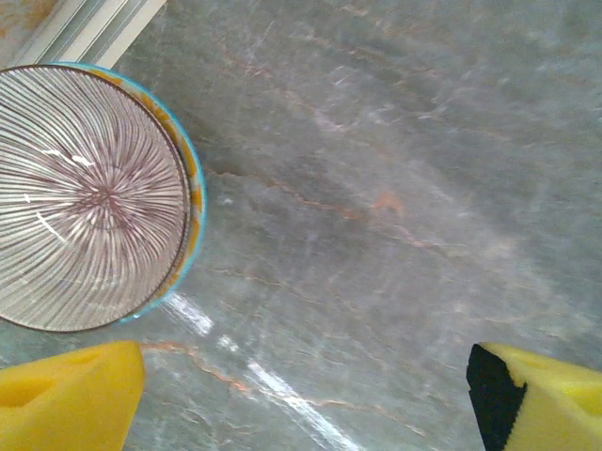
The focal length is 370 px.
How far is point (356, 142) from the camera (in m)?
0.216
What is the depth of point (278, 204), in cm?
22.2
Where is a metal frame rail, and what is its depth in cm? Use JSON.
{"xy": [86, 28], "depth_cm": 22.5}
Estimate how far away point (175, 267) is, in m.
0.159
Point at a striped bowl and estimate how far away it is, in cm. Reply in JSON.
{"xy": [89, 197], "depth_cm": 19.7}
